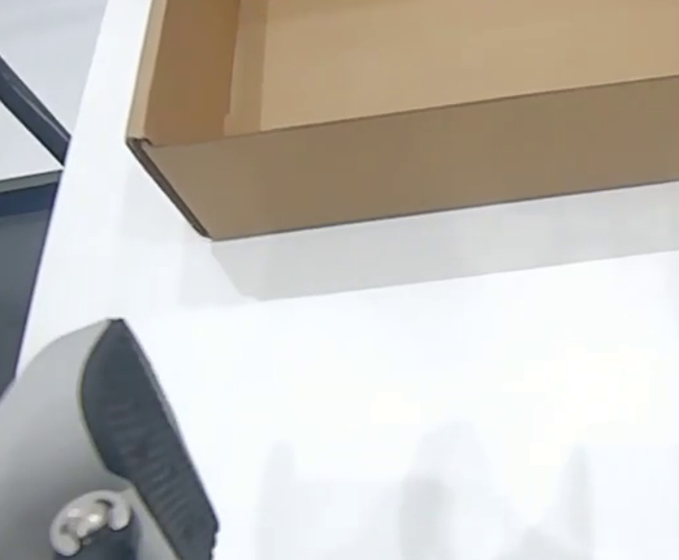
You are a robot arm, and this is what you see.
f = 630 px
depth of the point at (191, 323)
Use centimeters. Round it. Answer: 28 centimeters
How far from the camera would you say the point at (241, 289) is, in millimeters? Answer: 285 millimeters
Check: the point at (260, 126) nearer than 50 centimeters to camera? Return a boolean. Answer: true
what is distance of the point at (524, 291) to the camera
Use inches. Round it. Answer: 10 inches
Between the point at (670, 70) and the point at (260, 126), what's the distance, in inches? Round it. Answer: 8 inches
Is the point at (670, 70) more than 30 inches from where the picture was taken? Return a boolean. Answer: false
